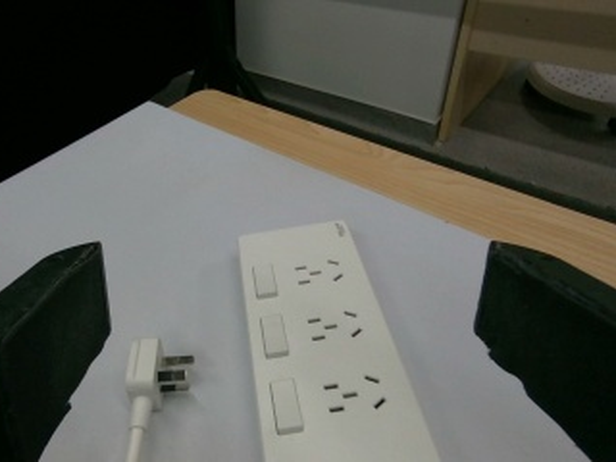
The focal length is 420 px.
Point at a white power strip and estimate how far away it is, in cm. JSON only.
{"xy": [324, 355], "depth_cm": 24.4}
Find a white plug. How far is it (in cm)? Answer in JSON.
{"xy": [154, 374], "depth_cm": 24.0}
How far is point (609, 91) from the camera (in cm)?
139.2
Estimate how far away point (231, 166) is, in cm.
43.3
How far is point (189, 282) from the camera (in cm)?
32.8
